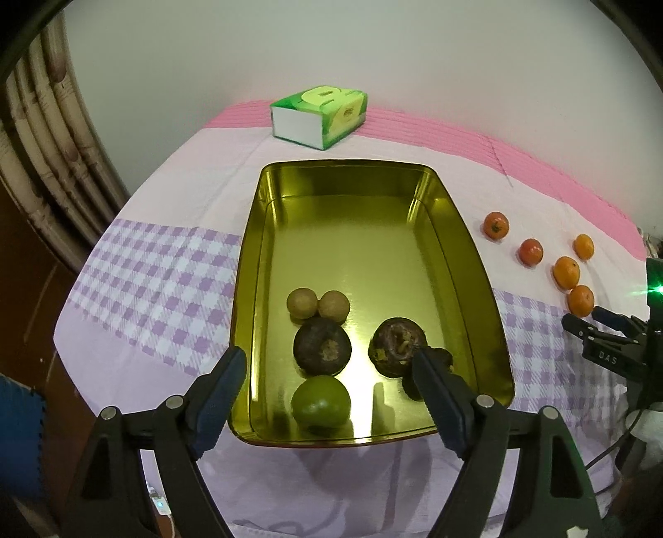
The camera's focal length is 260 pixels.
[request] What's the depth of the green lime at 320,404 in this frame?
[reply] 13.4 cm
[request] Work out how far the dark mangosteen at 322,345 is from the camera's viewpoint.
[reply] 16.0 cm
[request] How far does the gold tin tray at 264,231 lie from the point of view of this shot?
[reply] 23.1 cm
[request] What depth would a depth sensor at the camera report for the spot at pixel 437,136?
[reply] 37.4 cm
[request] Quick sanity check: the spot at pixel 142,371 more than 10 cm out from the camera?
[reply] yes
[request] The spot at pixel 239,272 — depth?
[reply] 16.1 cm
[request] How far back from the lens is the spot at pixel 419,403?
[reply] 16.3 cm
